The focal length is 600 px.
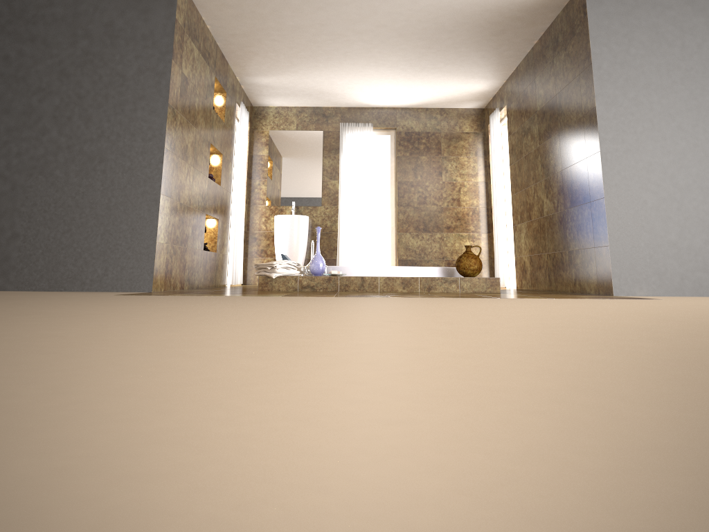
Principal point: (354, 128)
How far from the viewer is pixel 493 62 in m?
6.81

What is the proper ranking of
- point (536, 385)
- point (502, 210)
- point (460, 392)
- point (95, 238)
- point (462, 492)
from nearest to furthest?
point (462, 492), point (460, 392), point (536, 385), point (95, 238), point (502, 210)

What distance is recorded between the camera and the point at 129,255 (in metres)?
4.39

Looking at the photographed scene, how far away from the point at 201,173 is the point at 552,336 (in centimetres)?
480

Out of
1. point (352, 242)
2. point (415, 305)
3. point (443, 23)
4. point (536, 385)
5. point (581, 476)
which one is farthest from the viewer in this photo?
point (352, 242)

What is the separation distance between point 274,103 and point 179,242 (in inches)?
147

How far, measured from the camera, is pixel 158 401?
58 cm

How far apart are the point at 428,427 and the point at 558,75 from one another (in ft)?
17.8

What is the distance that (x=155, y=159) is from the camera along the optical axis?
179 inches

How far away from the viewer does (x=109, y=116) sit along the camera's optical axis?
4636mm

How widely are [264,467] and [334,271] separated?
4678 mm

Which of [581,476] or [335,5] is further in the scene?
[335,5]

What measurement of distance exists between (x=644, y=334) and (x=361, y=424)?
107cm

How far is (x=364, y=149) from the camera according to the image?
847 centimetres

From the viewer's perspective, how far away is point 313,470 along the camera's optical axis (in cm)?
38

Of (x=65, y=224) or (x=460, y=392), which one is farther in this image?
(x=65, y=224)

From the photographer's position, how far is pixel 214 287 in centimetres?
608

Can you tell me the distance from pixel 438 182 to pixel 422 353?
7.50 m

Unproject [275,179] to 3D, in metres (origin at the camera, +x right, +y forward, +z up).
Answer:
(-1.11, 8.37, -0.71)

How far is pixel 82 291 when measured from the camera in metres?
4.29

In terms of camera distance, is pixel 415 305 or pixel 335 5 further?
pixel 335 5

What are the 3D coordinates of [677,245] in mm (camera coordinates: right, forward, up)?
(2388, 4424, -867)

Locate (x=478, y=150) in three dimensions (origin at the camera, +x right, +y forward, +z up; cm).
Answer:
(175, 849, -32)
